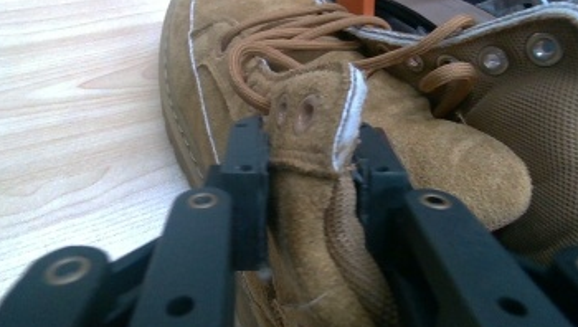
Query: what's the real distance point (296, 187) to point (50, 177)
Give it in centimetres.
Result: approx 16.7 cm
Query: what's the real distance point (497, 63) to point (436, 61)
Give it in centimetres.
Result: approx 2.1 cm
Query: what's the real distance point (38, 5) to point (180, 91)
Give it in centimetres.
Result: approx 15.2 cm
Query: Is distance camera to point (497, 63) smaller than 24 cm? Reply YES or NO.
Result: YES
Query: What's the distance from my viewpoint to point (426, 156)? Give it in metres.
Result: Approximately 0.105 m.
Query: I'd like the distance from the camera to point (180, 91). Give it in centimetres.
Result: 17.3 cm, roughly.
